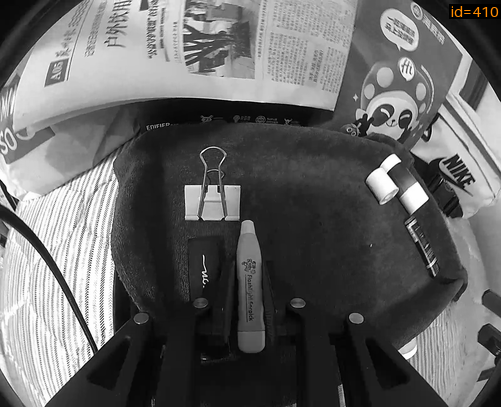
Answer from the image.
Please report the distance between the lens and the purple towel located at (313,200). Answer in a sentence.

The purple towel located at (313,200) sits 6.6 inches from the camera.

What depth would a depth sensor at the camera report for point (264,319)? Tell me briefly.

Point (264,319) lies at roughly 4.1 inches from the camera.

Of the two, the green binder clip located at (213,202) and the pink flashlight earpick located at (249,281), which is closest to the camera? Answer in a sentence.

In the comparison between the green binder clip located at (213,202) and the pink flashlight earpick located at (249,281), the closer to the camera is the pink flashlight earpick.

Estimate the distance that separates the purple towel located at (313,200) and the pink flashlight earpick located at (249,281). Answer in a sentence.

The vector from the purple towel located at (313,200) to the pink flashlight earpick located at (249,281) has a length of 3.8 inches.

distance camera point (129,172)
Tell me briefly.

The z-distance from the camera to point (129,172) is 4.9 inches.

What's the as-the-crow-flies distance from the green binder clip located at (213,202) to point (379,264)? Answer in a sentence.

The real-world distance between the green binder clip located at (213,202) and point (379,264) is approximately 6.1 inches.

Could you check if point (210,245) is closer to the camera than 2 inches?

no

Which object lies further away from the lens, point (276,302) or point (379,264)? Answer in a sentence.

Of the two, point (276,302) and point (379,264), the farther is point (379,264).

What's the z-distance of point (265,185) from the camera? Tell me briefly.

Point (265,185) sits 6.6 inches from the camera.

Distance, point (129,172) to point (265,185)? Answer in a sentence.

In the real scene, point (129,172) and point (265,185) are separated by 4.5 inches, point to point.

